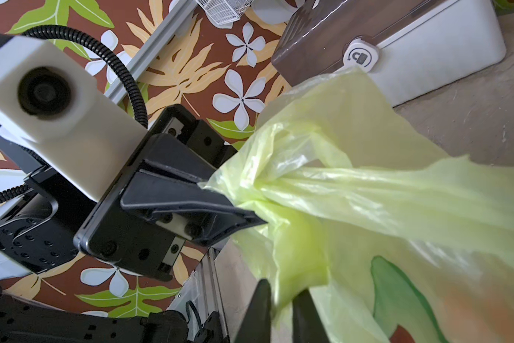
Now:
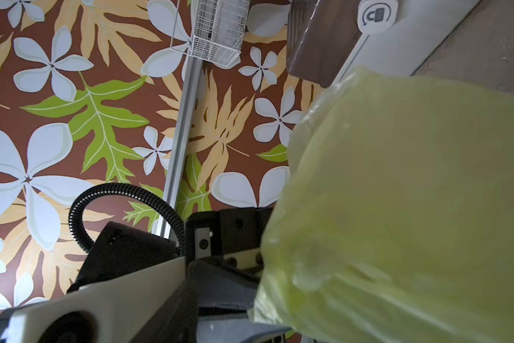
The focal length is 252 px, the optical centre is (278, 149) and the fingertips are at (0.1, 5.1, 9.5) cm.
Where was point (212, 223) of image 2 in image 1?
[187, 125]
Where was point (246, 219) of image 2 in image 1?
[214, 143]
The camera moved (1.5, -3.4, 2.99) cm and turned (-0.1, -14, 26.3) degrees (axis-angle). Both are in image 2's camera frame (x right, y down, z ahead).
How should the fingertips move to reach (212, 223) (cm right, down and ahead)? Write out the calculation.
Same point in image 1: (187, 125)
Lens distortion: small, but non-square pixels can throw off triangulation
Depth by eye ~ 17.4 cm
Right of the camera ~ -4.6 cm
Down from the camera ~ 4.8 cm
From the fingertips = (right, down, depth) - fingertips = (-4.6, 4.8, 17.4) - (0.1, 5.1, 9.5) = (-4.7, -0.3, 7.9) cm
If I closed now, would that point be between the fingertips? no
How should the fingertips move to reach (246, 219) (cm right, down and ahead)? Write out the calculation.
Same point in image 1: (214, 143)
Lens distortion: small, but non-square pixels can throw off triangulation
Depth by eye ~ 18.1 cm
Right of the camera ~ -2.3 cm
Down from the camera ~ 4.7 cm
From the fingertips = (right, down, depth) - fingertips = (-2.3, 4.7, 18.1) - (0.1, 5.1, 9.5) = (-2.4, -0.4, 8.6) cm
If I closed now, would that point be between the fingertips? no
